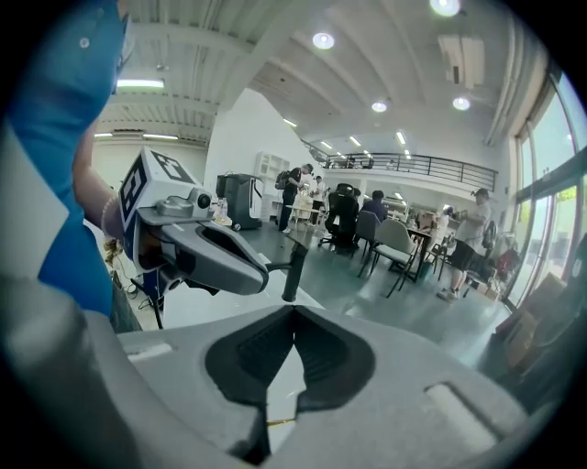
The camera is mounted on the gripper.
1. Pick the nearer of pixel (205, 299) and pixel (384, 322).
pixel (205, 299)
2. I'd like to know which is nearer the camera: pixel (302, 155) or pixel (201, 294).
pixel (201, 294)
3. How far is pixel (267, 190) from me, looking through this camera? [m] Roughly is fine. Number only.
3.7
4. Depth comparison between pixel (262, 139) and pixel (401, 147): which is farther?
pixel (401, 147)
